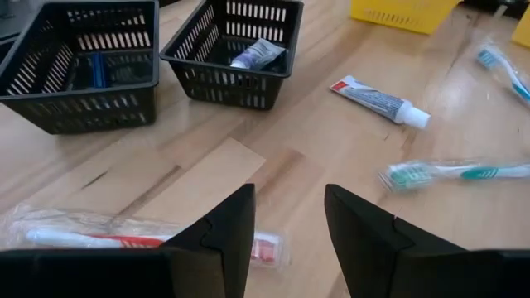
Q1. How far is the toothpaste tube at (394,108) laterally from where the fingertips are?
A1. 11.3 cm right.

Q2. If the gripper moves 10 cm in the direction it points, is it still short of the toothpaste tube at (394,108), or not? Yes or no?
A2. Yes.

